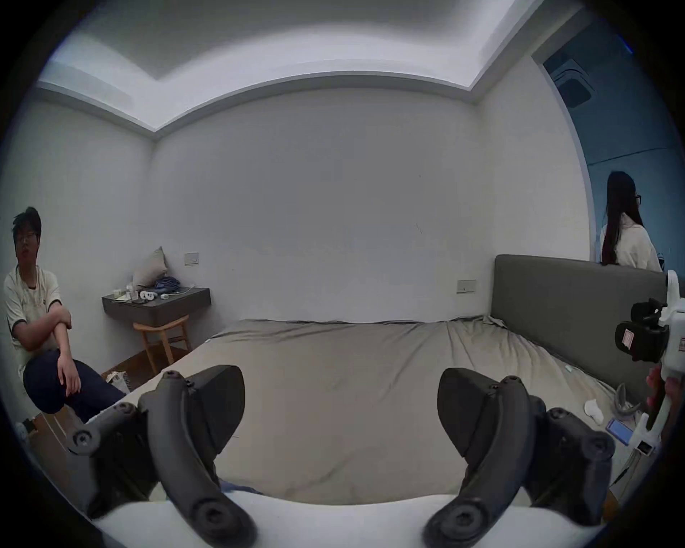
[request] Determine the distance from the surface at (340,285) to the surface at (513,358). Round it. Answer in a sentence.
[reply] Taking depth into account, the surface at (340,285) and the surface at (513,358) are 115 cm apart.
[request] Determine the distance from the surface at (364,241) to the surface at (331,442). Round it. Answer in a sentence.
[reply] Taking depth into account, the surface at (364,241) and the surface at (331,442) are 115 cm apart.
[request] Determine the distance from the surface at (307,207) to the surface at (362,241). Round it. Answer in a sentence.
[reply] Taking depth into account, the surface at (307,207) and the surface at (362,241) are 44 cm apart.
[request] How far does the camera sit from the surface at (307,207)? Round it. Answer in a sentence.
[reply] The camera sees the surface at (307,207) at a depth of 133 cm.
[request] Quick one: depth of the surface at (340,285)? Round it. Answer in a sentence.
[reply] The distance between the camera and the surface at (340,285) comes out to 139 cm.
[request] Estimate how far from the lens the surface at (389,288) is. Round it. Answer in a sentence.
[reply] From the lens, the surface at (389,288) is about 138 cm away.
